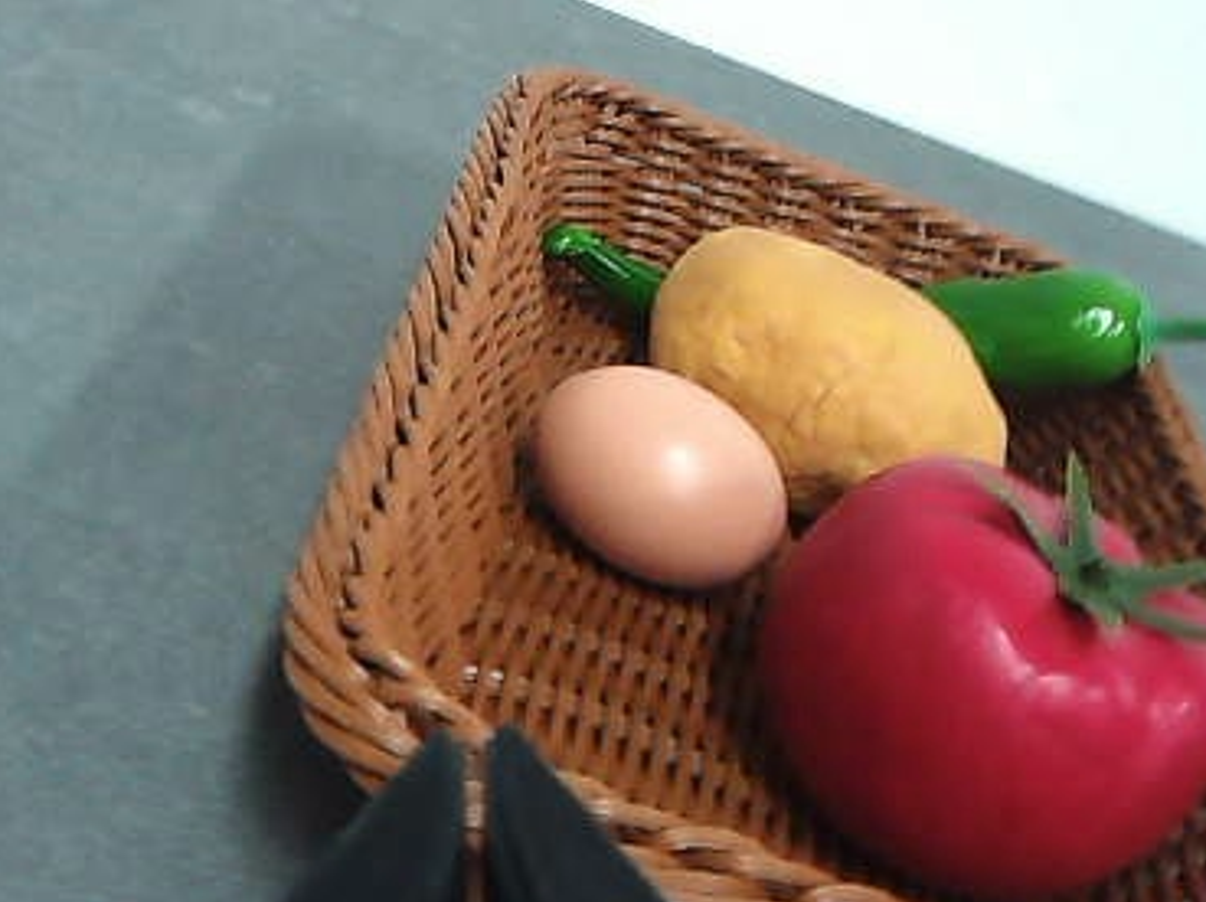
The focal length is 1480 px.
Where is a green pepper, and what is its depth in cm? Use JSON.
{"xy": [1063, 325], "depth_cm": 39.3}
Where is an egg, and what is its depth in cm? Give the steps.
Pixel: (658, 478)
Opposite edges: (562, 381), (750, 568)
Span in pixels = sqrt((750 - 562)^2 + (568 - 381)^2) = 265 px
Physical span ≈ 5.7 cm
Distance from the camera = focal length * physical span / span in pixels = 1480 * 5.7 / 265 = 31.8 cm
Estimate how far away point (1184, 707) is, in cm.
25.1
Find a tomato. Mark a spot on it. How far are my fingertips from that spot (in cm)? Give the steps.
Where the fingertips would meet: pixel (487, 773), depth ≈ 12.3 cm
Tomato: pixel (1008, 701), depth ≈ 24.6 cm
Forward = object depth - fingertip depth = 24.6 - 12.3 = 12.3 cm
Right of the fingertips ≈ 8.7 cm
Down from the fingertips ≈ 1.7 cm
Straight-line distance = sqrt(forward^2 + right^2 + down^2) = sqrt(12.3^2 + 8.7^2 + 1.7^2) = 15.2 cm
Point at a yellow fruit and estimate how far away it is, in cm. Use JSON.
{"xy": [838, 364], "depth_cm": 34.2}
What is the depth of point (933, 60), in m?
0.71
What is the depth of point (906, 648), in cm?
25.5
